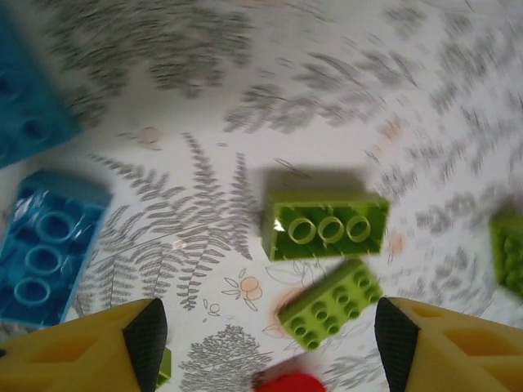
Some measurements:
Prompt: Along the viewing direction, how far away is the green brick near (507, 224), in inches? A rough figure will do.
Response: ~8 in.

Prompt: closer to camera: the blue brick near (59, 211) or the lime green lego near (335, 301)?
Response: The blue brick.

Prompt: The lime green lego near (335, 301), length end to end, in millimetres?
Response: ~62 mm.

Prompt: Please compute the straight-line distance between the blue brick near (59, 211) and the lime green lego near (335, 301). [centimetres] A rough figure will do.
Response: ~15 cm.

